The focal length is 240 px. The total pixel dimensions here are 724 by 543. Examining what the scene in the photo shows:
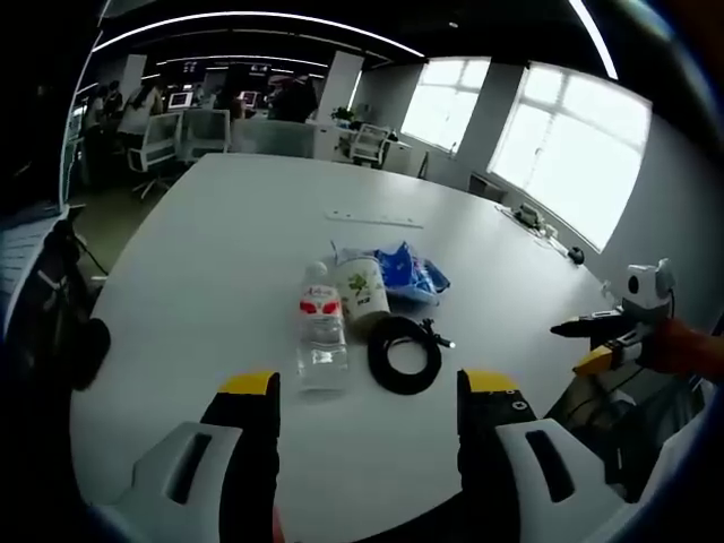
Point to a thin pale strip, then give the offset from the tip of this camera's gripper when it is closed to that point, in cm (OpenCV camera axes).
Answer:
(373,220), offset (1.6, -18.0, 49.3)

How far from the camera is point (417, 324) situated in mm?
329

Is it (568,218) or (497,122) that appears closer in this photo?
(568,218)

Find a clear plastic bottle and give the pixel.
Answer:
[320, 339]

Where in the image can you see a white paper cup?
[362,290]

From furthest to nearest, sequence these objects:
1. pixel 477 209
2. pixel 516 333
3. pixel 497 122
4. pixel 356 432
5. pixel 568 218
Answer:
pixel 497 122 > pixel 568 218 > pixel 477 209 > pixel 516 333 > pixel 356 432

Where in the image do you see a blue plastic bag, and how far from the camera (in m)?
(405, 275), 0.382 m

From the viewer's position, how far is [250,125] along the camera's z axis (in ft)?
2.807

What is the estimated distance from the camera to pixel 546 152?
187.5 centimetres

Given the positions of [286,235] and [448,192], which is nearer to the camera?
[286,235]

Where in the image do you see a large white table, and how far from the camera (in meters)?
[226, 260], 0.340 meters

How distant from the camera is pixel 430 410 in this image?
0.792ft

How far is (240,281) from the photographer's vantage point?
31.8cm

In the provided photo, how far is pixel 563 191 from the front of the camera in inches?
70.25

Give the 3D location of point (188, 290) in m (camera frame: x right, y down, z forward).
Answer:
(-0.257, 0.030, 0.268)

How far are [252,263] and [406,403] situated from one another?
1.002 ft

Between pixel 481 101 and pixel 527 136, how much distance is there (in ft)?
3.110

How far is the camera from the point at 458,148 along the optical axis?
2974mm

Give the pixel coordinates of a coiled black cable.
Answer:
(403, 353)

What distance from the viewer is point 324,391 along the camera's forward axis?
0.755 ft

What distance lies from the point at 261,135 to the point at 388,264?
93.6cm

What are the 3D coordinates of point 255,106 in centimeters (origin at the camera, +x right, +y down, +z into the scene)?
(-153.0, -218.5, 239.8)

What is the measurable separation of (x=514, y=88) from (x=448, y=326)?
3376 millimetres
